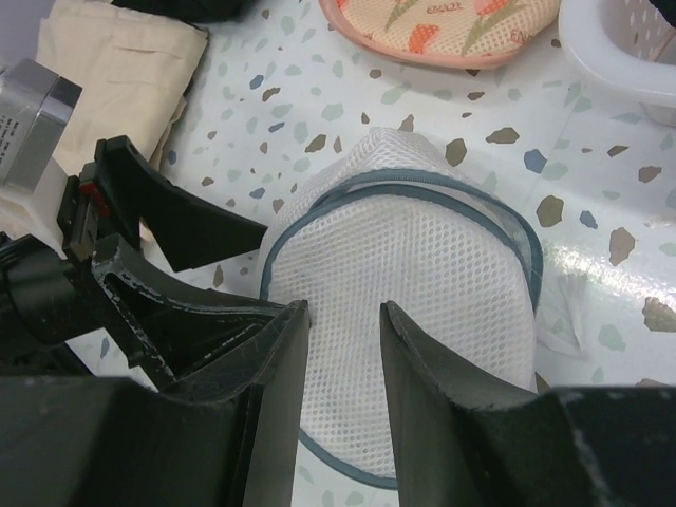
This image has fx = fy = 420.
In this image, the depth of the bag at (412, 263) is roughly 8.7in.
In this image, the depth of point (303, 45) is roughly 13.6in.
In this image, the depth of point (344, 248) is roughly 9.2in.
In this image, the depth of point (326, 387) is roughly 9.5in.
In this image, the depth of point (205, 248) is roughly 11.7in.
